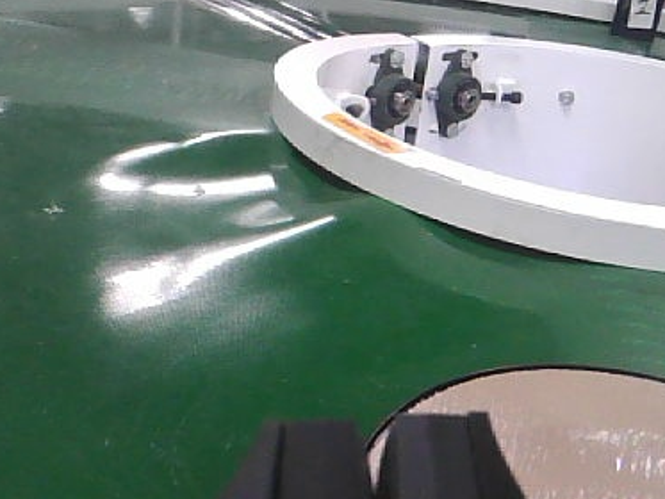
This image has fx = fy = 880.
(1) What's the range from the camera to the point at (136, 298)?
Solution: 0.455 m.
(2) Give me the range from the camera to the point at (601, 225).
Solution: 0.546 m.
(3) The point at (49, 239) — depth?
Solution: 0.504 m.
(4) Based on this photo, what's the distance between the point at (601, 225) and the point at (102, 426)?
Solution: 0.334 m.
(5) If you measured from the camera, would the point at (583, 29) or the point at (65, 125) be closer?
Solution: The point at (65, 125).
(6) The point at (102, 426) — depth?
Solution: 0.358 m.
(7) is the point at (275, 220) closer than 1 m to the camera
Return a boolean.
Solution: True
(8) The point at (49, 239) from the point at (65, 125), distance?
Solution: 0.205 m.
